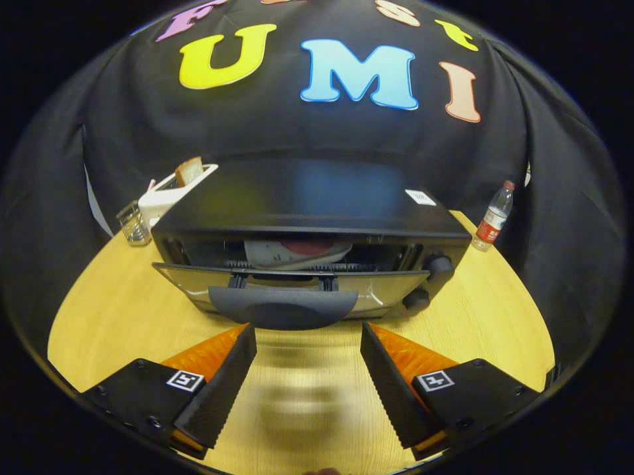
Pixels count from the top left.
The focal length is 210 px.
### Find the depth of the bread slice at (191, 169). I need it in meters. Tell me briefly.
0.352 metres, roughly.

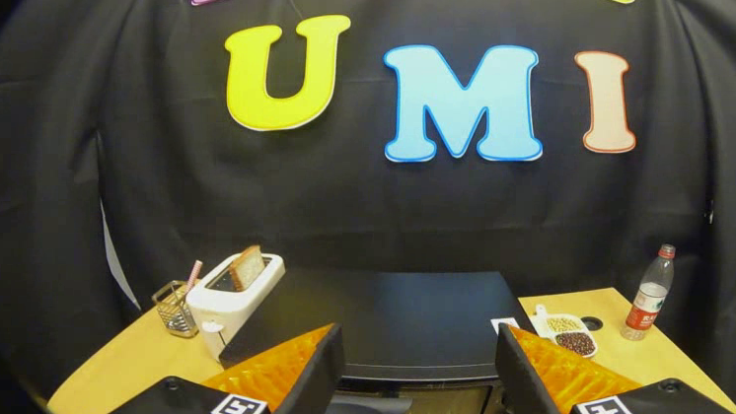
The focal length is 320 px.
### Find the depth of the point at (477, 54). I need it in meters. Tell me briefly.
0.581 metres, roughly.

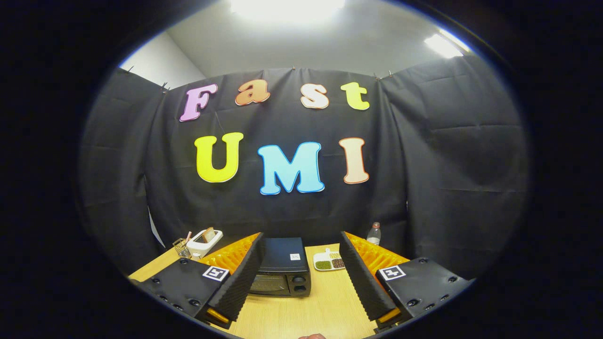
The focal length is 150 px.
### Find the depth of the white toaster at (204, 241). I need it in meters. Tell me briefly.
0.454 metres, roughly.

